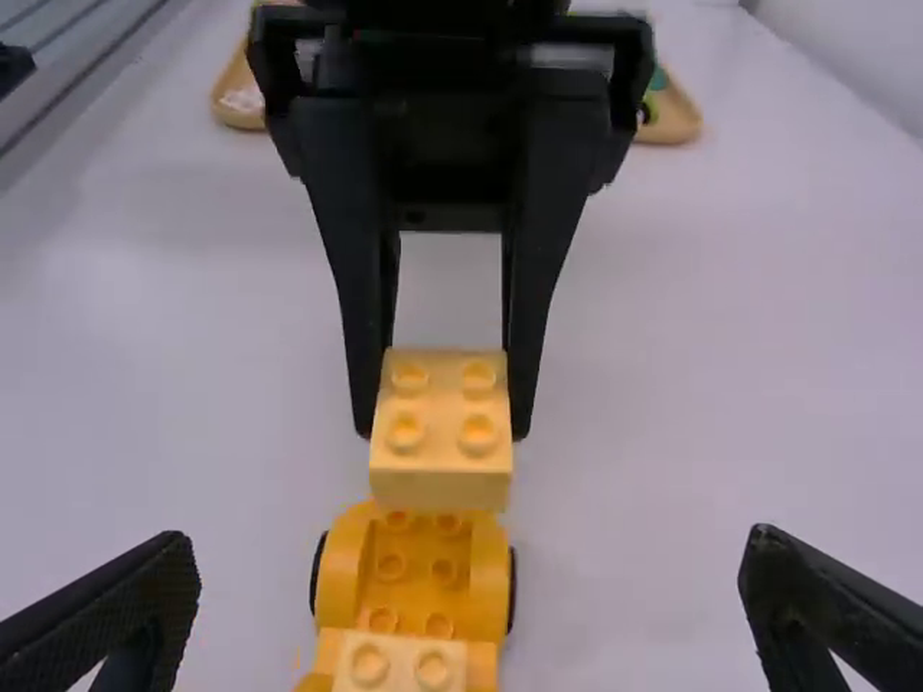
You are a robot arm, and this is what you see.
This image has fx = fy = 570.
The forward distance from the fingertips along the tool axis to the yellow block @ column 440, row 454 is 3.5 centimeters.
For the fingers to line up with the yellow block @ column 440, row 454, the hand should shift 0.6 centimeters to the left.
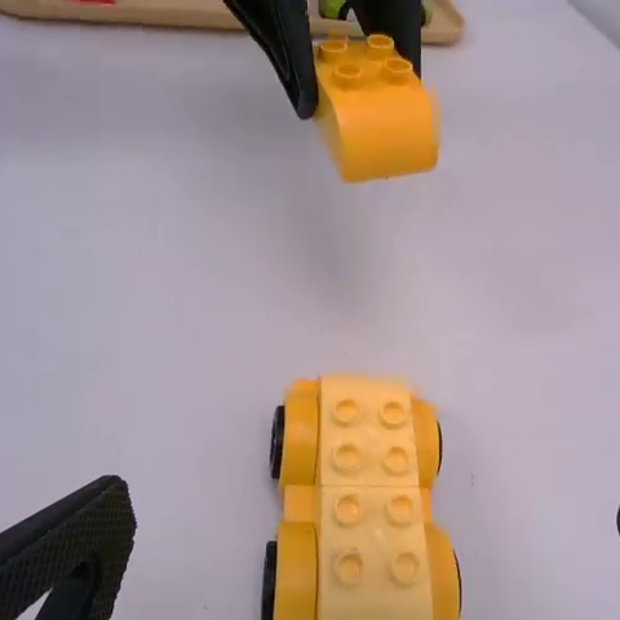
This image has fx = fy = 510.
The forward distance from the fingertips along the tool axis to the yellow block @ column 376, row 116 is 9.1 centimeters.
